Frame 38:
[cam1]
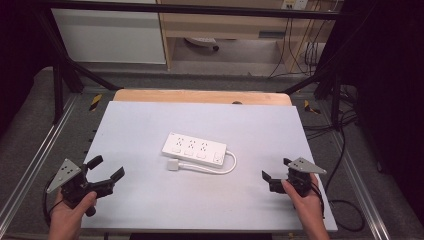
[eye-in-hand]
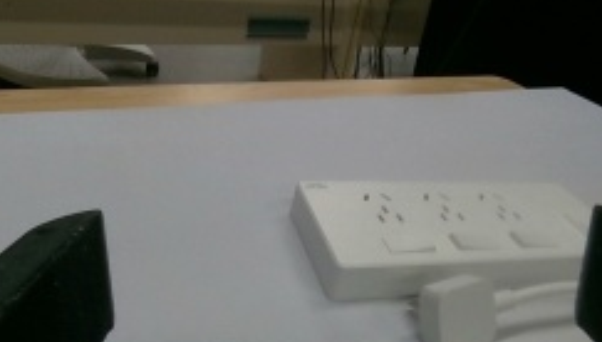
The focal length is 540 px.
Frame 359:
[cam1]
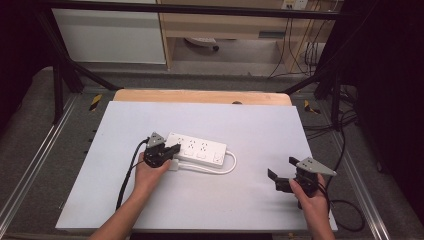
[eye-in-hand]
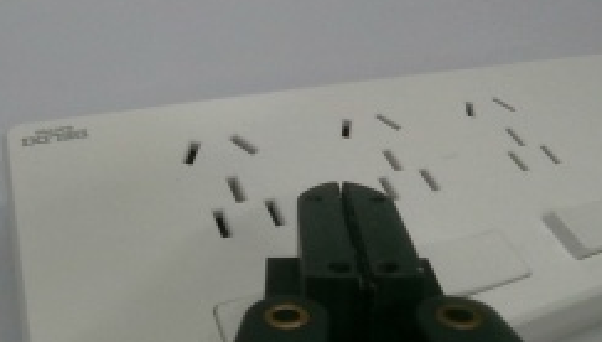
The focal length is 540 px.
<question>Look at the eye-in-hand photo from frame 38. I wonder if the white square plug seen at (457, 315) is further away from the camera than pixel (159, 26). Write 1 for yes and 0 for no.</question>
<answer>0</answer>
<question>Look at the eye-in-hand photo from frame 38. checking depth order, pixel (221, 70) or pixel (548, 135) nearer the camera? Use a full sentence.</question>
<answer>Between pixel (548, 135) and pixel (221, 70), the nearer to the camera turns out to be pixel (548, 135).</answer>
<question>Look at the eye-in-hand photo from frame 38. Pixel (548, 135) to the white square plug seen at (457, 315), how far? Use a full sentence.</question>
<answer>A straight line from pixel (548, 135) to the white square plug seen at (457, 315) would be 383 mm long.</answer>
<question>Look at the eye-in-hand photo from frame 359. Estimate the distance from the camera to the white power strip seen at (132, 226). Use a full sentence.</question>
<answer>The estimated depth of the white power strip seen at (132, 226) from the camera is 114 mm.</answer>
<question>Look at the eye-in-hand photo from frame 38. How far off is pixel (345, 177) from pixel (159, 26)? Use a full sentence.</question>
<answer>The vector from pixel (159, 26) to pixel (345, 177) has a length of 1231 mm.</answer>
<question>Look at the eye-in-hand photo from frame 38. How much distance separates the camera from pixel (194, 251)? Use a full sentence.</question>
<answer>The image puts pixel (194, 251) at a depth of 306 mm.</answer>
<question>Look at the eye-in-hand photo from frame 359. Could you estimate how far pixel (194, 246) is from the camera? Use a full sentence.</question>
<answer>Looking through the camera, pixel (194, 246) is about 114 mm away.</answer>
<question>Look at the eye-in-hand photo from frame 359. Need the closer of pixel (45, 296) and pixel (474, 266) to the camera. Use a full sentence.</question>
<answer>Between pixel (45, 296) and pixel (474, 266), the one more in the foreground is pixel (45, 296).</answer>
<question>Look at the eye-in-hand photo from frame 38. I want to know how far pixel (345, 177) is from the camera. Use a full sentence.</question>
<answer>Judging by eye, pixel (345, 177) is 416 mm from the camera.</answer>
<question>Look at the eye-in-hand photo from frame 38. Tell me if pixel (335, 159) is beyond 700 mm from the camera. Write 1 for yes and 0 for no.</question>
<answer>0</answer>
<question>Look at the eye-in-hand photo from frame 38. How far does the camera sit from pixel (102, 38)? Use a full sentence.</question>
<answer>Relative to the camera, pixel (102, 38) sits at a depth of 1445 mm.</answer>
